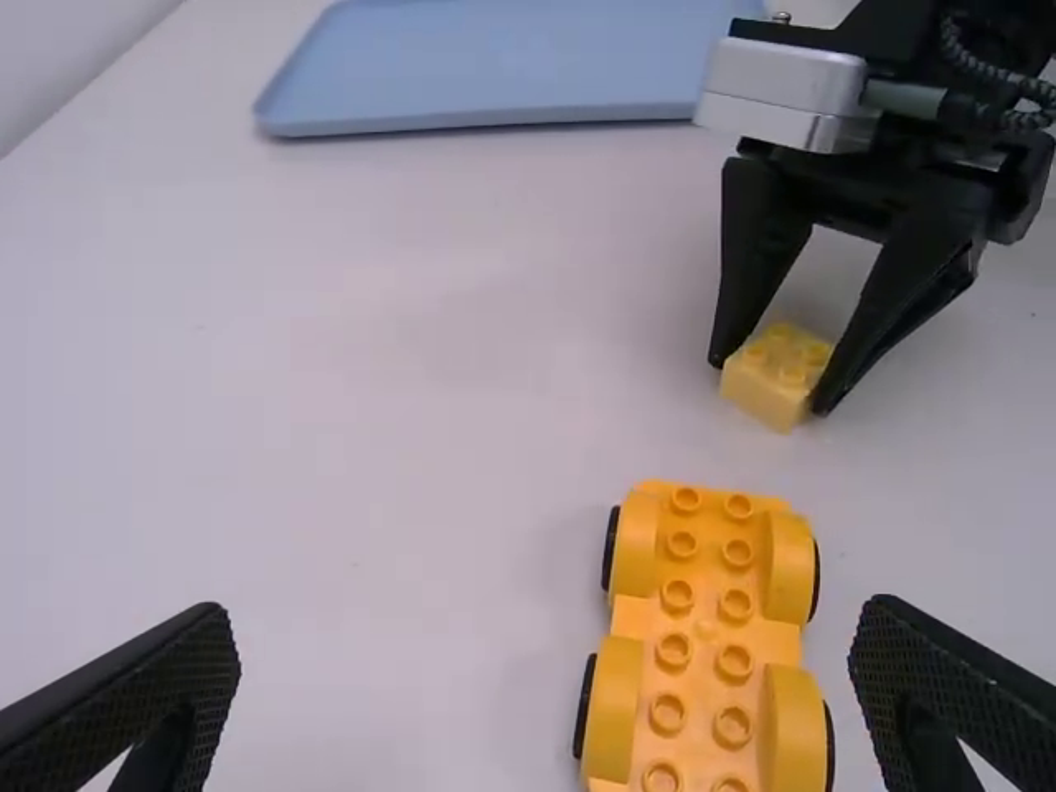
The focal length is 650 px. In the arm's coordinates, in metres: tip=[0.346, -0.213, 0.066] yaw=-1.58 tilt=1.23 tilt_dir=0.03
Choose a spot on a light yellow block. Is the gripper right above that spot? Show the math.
Light yellow block: at (771, 375)
Where the gripper would land: (582, 779)
Offset right in the image ~ 0.075 m
Offset up in the image ~ 0.133 m
Image right, in the arm's axes = (cos(yaw), sin(yaw)) = (cos(-1.58), sin(-1.58)) = (-0.009, -1.000)
Image up, in the arm's axes = (-sin(yaw), cos(yaw)) = (1.000, -0.009)
Move = offset right * image right + offset up * image up = 0.075 * (-0.009, -1.000) + 0.133 * (1.000, -0.009) = (0.132, -0.076) m
Goal = tip + move = (0.346, -0.213) + (0.132, -0.076) = (0.478, -0.289) m
Length of the move = sqrt(0.132**2 + (-0.076)**2) = 0.152 m
Lined up (within 0.02 m)? 0.152 >= 0.02, so no
